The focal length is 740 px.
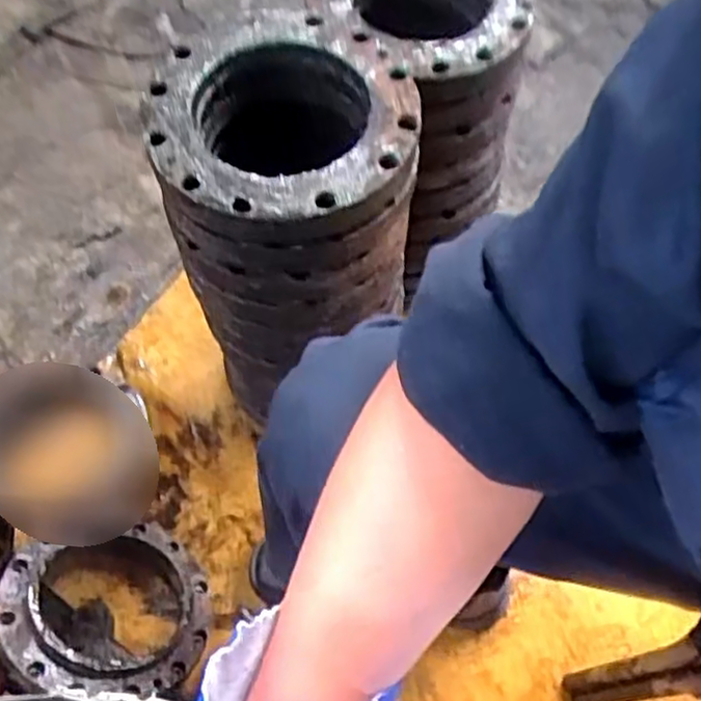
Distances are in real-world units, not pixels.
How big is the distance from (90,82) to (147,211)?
34.4 cm

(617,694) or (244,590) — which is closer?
(617,694)

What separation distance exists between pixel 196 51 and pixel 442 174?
0.821ft

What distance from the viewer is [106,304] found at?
98.1 cm

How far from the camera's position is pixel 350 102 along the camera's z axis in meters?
0.61

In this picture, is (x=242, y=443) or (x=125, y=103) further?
(x=125, y=103)

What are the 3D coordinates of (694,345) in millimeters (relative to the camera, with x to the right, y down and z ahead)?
(110, -2, 235)

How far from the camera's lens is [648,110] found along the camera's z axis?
0.22 m

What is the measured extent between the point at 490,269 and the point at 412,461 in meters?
0.08

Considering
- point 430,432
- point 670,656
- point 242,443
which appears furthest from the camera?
point 242,443

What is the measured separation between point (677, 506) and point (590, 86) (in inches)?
38.63

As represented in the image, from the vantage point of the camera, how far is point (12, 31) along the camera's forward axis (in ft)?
4.33

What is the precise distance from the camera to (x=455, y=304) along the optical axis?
28.2 centimetres

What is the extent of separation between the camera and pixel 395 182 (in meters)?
0.53

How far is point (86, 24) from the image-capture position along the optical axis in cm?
135.5

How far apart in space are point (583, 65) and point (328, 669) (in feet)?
3.39

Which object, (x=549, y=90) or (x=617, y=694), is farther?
(x=549, y=90)

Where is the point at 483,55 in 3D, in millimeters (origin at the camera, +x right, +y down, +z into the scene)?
(111, -245, 621)

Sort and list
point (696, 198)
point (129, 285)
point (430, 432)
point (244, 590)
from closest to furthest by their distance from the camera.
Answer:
1. point (696, 198)
2. point (430, 432)
3. point (244, 590)
4. point (129, 285)

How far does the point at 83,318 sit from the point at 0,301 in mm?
120

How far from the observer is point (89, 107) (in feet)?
3.91

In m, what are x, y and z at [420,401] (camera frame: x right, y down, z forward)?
(0.027, 0.020, 0.288)

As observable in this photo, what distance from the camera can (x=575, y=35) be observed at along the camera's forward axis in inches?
41.83
